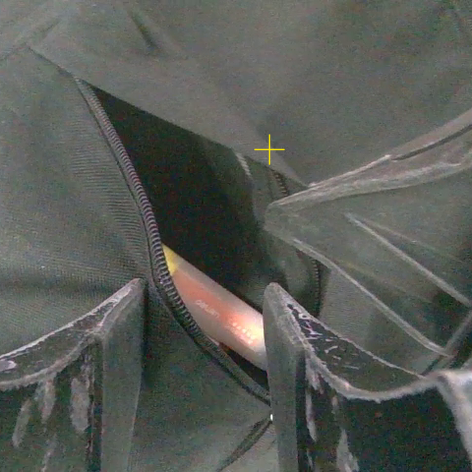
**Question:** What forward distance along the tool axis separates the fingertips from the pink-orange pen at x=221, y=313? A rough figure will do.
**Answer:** 2 cm.

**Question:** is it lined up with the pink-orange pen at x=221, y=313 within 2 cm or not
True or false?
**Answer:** False.

